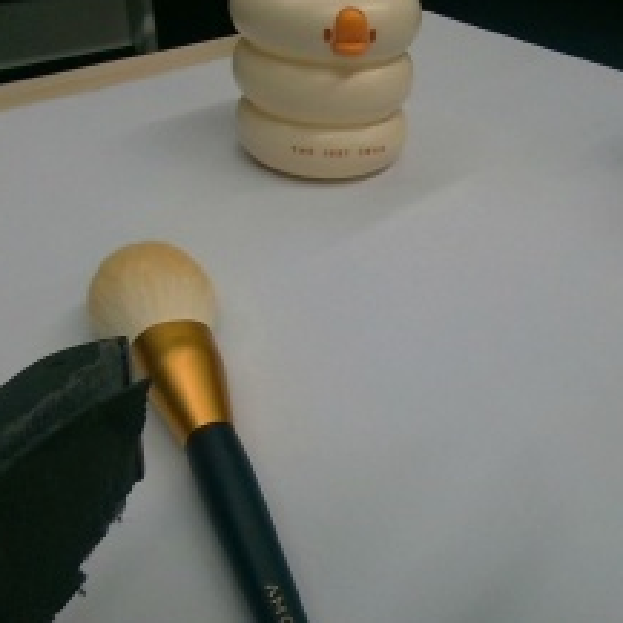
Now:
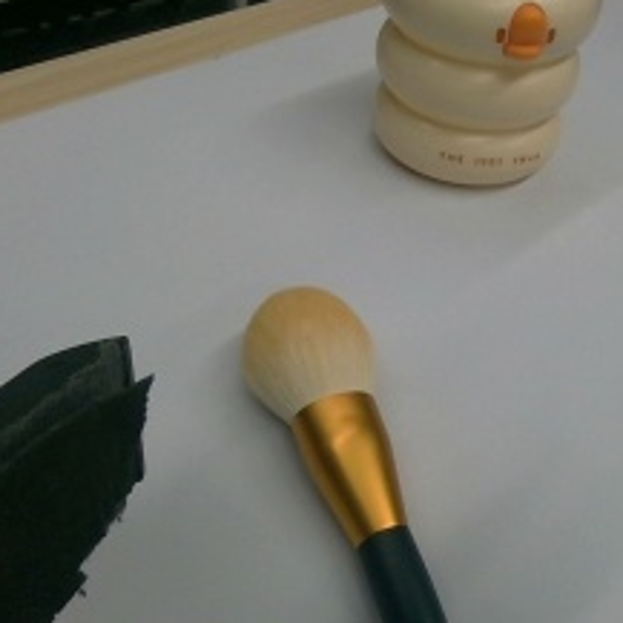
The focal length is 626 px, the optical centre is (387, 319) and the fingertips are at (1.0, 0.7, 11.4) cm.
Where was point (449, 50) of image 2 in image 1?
[290, 53]
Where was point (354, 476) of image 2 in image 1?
[181, 385]
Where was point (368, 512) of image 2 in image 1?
[193, 411]
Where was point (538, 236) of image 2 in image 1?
[385, 216]
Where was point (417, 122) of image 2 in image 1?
[273, 123]
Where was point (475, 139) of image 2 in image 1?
[324, 135]
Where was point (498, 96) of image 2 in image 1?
[336, 90]
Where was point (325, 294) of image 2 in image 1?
[169, 246]
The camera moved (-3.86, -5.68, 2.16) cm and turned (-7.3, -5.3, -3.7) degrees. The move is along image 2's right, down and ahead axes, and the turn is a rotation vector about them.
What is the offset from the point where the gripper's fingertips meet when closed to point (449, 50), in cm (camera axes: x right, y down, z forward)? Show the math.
In image 1: (290, 53)
Lens distortion: small
Without the rotation = (290, 53) rotated by (7.3, 5.3, 3.7) degrees = (365, -48)
Shift in y = -48 - 50 = -98 px
Pixels from centre = -48 - 319 = -367 px
Depth = (focal length · move down - pixels from centre · move ahead) / shift = (626 · (-5.68) - (-367) · 2.16) / (-98) = (-3555.68 - (-792.72)) / (-98) = -2762.96 / (-98) = 28.2 cm
Right of the camera = (x - centre x) · depth / focal length = (449 - 387) · 28.2 / 626 = 2.8 cm
Down from the camera = (y - centre y) · depth / focal length = (50 - 319) · 28.2 / 626 = -12.1 cm
From the fingertips = (right, down, depth) - fingertips = (2.8, -12.1, 28.2) - (1.0, 0.7, 11.4) = (1.8, -12.8, 16.8) cm
Would closing now pinch that exact spot? no
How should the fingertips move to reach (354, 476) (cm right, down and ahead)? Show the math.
In image 1: (181, 385)
Lens distortion: small
Without the rotation = (181, 385) rotated by (7.3, 5.3, 3.7) degrees = (243, 293)
Shift in y = 293 - 476 = -183 px
Pixels from centre = 293 - 319 = -26 px
Depth = (focal length · move down - pixels from centre · move ahead) / shift = (626 · (-5.68) - (-26) · 2.16) / (-183) = (-3555.68 - (-56.16)) / (-183) = -3499.52 / (-183) = 19.1 cm
Right of the camera = (x - centre x) · depth / focal length = (354 - 387) · 19.1 / 626 = -1.0 cm
Down from the camera = (y - centre y) · depth / focal length = (476 - 319) · 19.1 / 626 = 4.8 cm
From the fingertips = (right, down, depth) - fingertips = (-1.0, 4.8, 19.1) - (1.0, 0.7, 11.4) = (-2.0, 4.1, 7.7) cm
Would closing now pinch that exact spot? no
